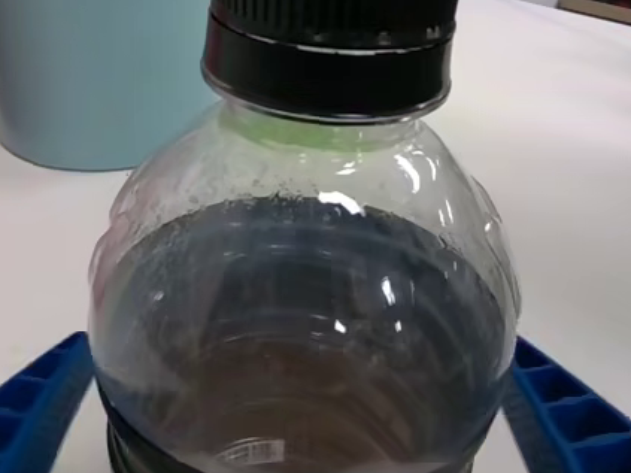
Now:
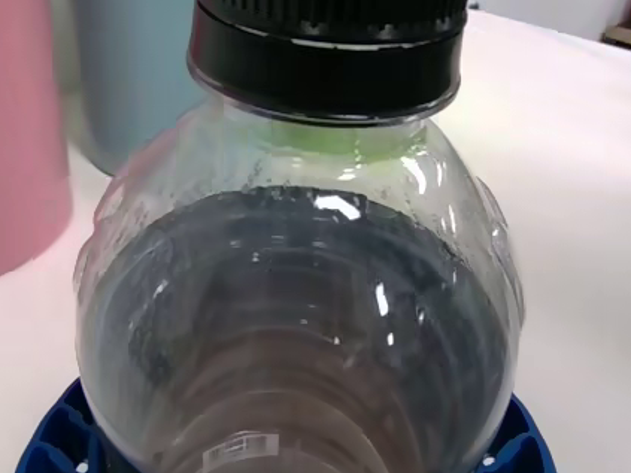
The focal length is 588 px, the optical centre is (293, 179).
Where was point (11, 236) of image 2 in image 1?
out of view
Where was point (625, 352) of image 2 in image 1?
[588, 324]
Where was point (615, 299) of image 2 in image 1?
[576, 266]
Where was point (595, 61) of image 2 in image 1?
[551, 25]
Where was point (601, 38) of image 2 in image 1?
[558, 5]
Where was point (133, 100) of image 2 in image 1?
[44, 73]
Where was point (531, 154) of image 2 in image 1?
[487, 119]
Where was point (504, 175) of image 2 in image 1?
[459, 142]
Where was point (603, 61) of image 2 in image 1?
[558, 25]
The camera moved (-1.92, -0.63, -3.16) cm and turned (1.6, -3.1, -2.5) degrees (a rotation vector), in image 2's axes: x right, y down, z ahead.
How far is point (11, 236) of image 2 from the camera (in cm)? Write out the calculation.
In image 1: out of view, so can't triangulate
Estimated depth ≈ 31.2 cm
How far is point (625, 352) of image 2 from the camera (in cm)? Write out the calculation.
In image 1: (588, 324)
Lens distortion: small
Without the rotation = (588, 324) rotated by (-1.6, 3.1, 2.5) degrees = (624, 360)
Shift in y = 360 - 352 = 8 px, too small to triangulate
Estimated depth ≈ 29.1 cm
